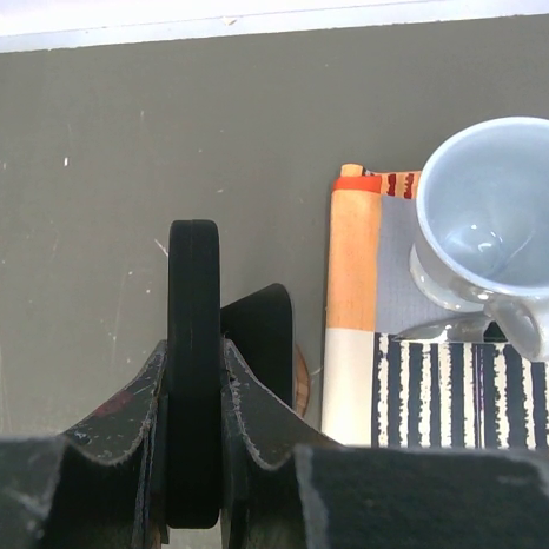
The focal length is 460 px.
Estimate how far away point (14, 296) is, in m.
0.371
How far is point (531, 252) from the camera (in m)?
0.244
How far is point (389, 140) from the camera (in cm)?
32.8
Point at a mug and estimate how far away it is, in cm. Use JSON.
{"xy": [500, 246], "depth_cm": 26.8}
